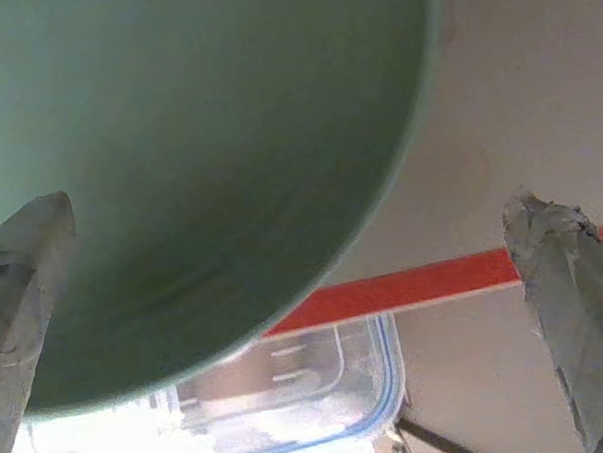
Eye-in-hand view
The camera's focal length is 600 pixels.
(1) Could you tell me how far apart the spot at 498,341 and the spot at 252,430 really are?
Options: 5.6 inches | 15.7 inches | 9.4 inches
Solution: 5.6 inches
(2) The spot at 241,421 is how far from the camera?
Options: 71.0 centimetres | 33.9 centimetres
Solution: 33.9 centimetres
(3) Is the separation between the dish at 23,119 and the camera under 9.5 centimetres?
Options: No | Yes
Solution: No
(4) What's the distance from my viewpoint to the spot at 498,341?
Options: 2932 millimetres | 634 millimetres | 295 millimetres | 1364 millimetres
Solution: 295 millimetres
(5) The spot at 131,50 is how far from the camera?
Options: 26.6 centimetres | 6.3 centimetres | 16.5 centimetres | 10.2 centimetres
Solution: 16.5 centimetres
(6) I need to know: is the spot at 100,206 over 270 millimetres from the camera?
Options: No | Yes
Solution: No
